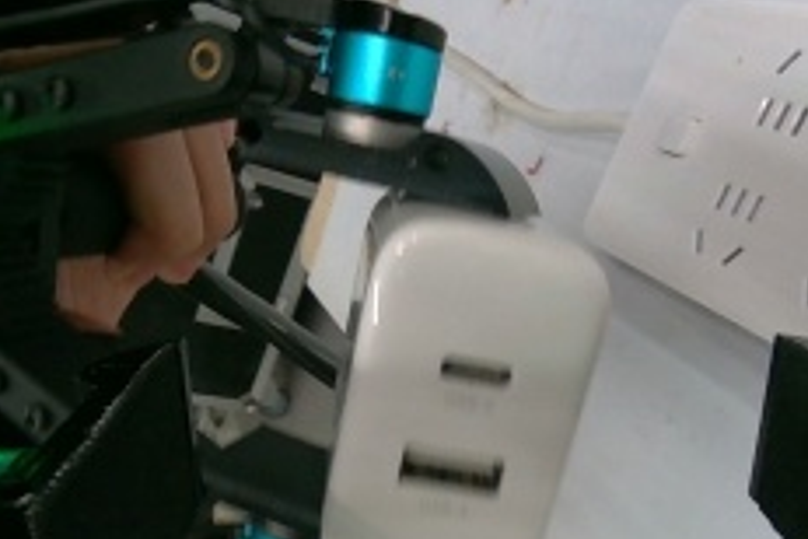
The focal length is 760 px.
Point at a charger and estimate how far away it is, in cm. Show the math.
Pixel: (480, 313)
Edges: (344, 390), (575, 430)
Size in pixels = sqrt((575 - 344)^2 + (430 - 390)^2) = 234 px
Actual size ≈ 3.2 cm
Distance = focal length * actual size / size in pixels = 760 * 3.2 / 234 = 10.4 cm
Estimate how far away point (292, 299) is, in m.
2.43
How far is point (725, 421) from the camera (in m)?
0.24
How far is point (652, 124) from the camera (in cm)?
25.2
